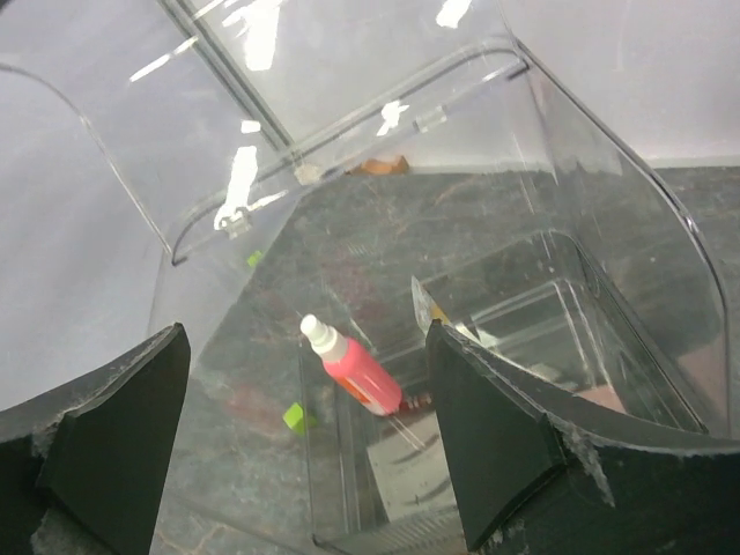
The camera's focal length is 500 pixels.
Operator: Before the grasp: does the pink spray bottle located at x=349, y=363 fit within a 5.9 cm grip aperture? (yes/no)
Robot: yes
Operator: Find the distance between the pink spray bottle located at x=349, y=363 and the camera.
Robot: 368 mm
